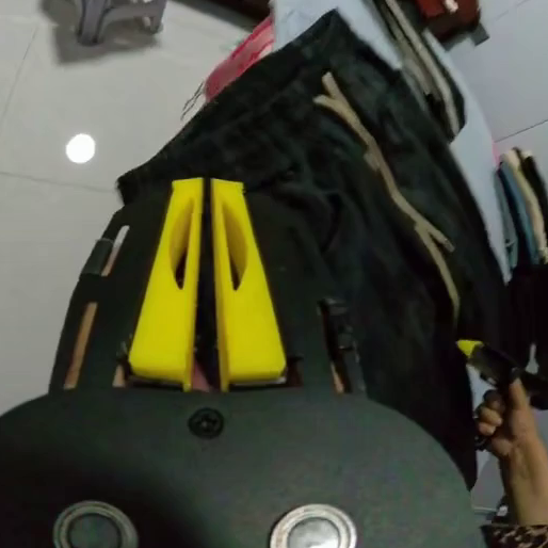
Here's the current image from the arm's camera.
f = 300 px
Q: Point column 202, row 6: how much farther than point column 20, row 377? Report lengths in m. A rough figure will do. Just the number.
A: 0.41
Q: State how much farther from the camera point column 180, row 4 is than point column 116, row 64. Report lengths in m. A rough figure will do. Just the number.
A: 0.16
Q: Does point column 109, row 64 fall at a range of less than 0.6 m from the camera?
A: Nope.
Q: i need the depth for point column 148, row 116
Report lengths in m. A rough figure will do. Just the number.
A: 1.02
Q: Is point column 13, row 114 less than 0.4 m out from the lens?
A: Nope.
